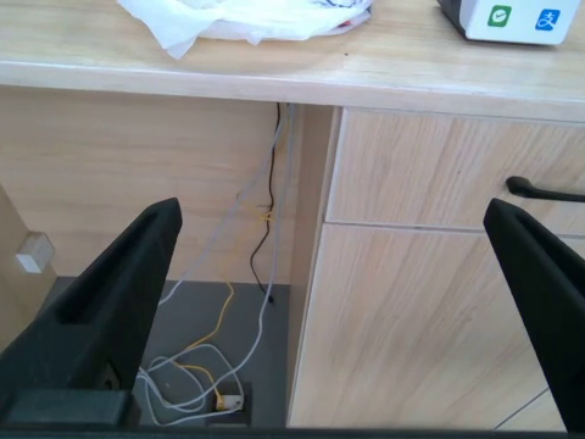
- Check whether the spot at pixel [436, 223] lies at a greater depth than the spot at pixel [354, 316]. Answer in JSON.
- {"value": false}
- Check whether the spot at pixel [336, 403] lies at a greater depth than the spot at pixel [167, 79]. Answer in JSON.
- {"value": true}
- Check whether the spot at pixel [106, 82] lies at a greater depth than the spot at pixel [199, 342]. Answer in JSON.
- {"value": false}
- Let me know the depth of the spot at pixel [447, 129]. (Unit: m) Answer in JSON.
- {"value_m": 0.33}
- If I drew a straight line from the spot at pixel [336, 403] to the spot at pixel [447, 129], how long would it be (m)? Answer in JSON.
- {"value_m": 0.61}
